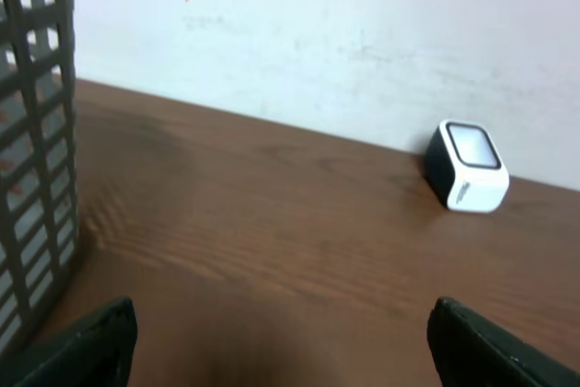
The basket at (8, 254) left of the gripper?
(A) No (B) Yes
B
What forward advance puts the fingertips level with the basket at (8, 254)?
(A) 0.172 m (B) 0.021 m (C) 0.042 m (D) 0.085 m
D
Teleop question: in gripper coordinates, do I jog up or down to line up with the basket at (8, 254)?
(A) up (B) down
B
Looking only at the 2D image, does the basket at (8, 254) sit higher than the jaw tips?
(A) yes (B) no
A
